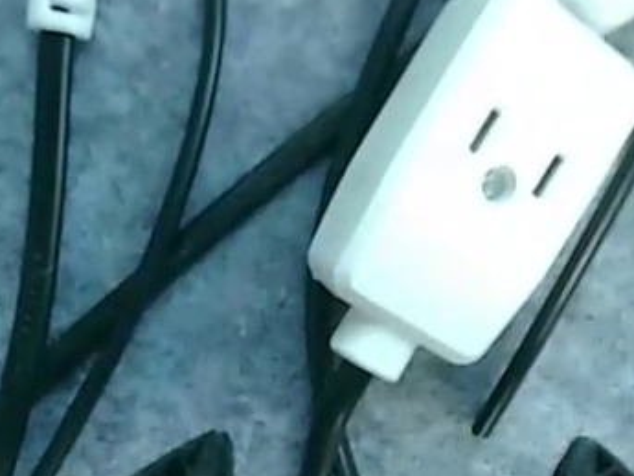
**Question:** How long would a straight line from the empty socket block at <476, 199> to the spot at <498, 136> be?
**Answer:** 0.9 cm

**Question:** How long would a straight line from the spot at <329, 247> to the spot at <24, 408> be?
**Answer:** 5.4 cm

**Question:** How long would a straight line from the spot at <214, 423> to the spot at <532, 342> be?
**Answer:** 5.2 cm

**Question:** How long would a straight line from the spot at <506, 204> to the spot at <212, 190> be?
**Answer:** 4.6 cm

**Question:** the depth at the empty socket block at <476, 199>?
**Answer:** 11.3 cm

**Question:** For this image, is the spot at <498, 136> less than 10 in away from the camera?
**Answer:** yes

